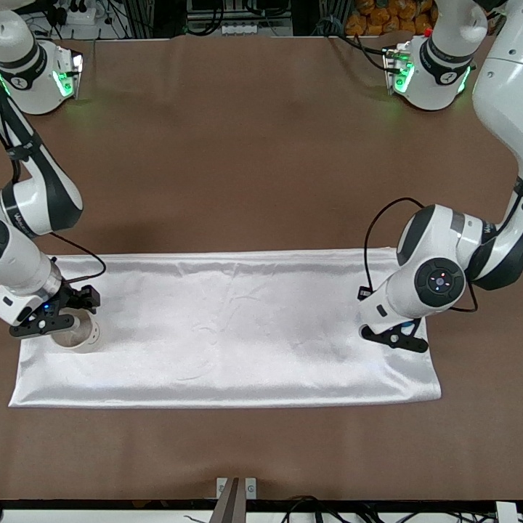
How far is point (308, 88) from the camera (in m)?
1.277
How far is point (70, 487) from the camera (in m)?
0.964
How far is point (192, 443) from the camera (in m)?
0.984
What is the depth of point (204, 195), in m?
1.189
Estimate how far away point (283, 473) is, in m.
0.958
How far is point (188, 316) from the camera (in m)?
1.080
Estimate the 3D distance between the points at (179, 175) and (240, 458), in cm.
67.4
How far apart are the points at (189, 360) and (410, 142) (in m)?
0.774
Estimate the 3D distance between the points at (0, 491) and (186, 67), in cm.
109.8
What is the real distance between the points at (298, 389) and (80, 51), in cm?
108.1
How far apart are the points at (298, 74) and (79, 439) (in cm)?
104.6
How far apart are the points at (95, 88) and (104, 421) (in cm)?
86.7
